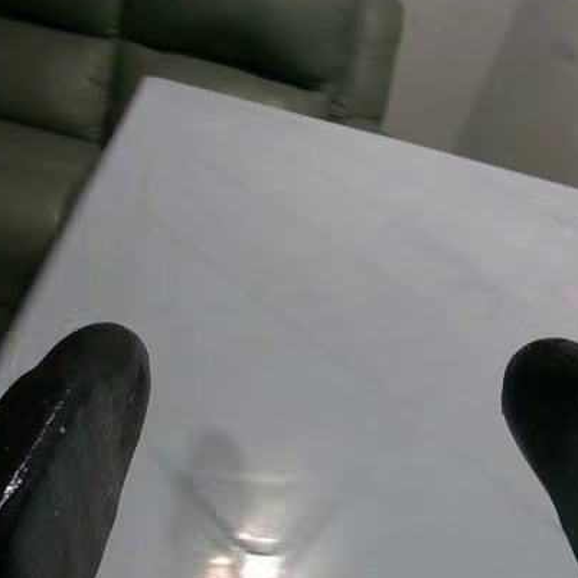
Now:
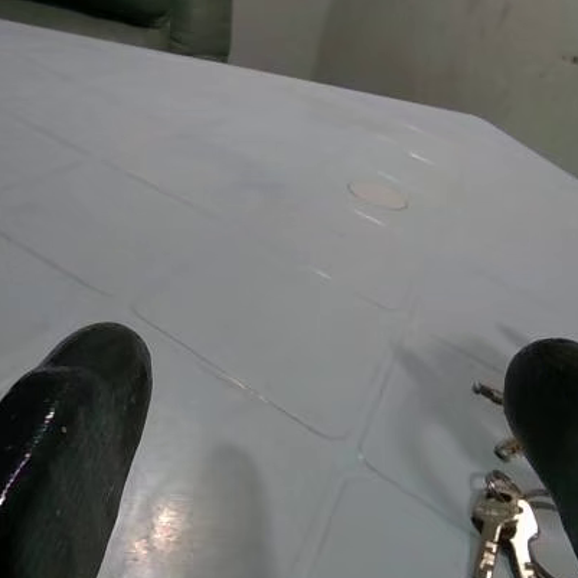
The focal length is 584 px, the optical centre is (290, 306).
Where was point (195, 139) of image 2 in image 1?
[409, 228]
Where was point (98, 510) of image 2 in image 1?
on the gripper
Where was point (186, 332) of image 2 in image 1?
[463, 445]
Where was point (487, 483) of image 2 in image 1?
out of view
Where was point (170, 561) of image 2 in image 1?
out of view
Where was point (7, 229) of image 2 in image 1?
[291, 320]
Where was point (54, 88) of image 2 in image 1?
[280, 168]
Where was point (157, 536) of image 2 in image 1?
out of view
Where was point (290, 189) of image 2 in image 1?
[506, 290]
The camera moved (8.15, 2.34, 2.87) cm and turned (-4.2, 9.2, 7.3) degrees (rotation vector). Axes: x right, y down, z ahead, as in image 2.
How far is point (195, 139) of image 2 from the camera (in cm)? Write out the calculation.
Match in image 1: (409, 228)
Lens distortion: small
With the camera's turn undone = (409, 228) rotated by (4.2, -9.2, -7.3) degrees = (301, 177)
Disparity in x = 301 − 195 = 106 px
Pixels from centre = 301 − 290 = 11 px
Depth = (focal length × move right − pixels from centre × move ahead) ÷ disparity = (584 × 8.15 − 11 × 2.87) ÷ 106 = (4759.6 − 31.57) ÷ 106 = 4728.03 ÷ 106 = 44.6 cm
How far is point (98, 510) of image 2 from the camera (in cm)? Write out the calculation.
Match in image 1: it moves with the camera, so can't triangulate
Depth by eye ≈ 7.8 cm
